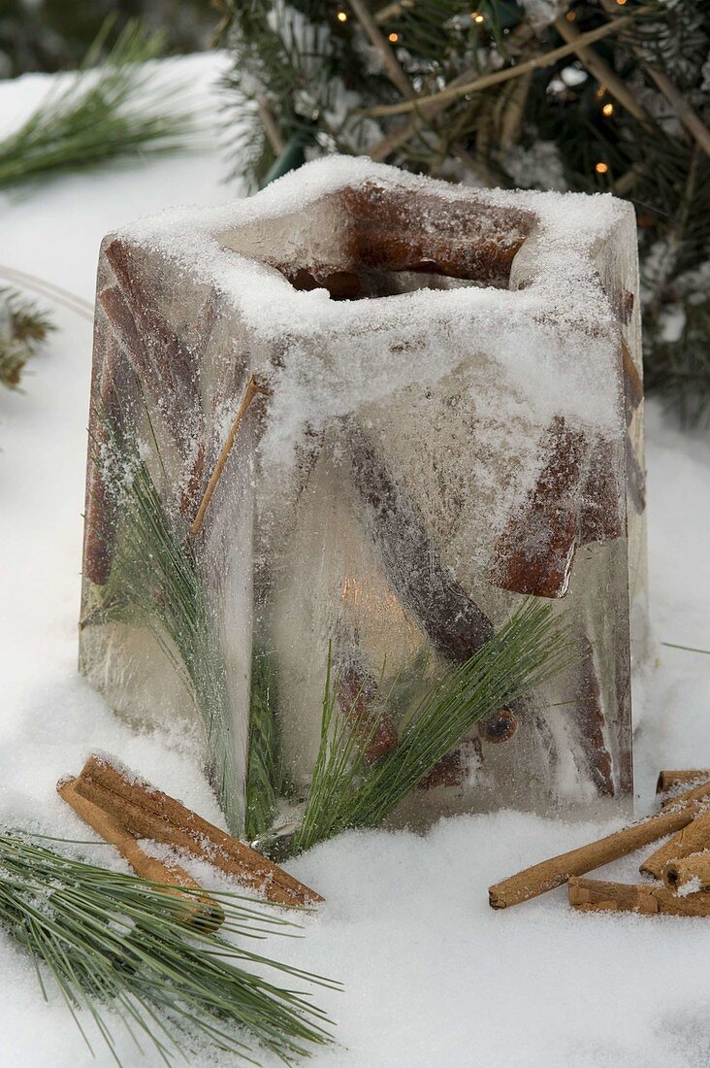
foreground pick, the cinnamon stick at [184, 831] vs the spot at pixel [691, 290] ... The cinnamon stick at [184, 831]
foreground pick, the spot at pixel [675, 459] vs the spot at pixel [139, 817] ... The spot at pixel [139, 817]
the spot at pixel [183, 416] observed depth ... 22.8 inches
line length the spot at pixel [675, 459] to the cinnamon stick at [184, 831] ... 11.8 inches
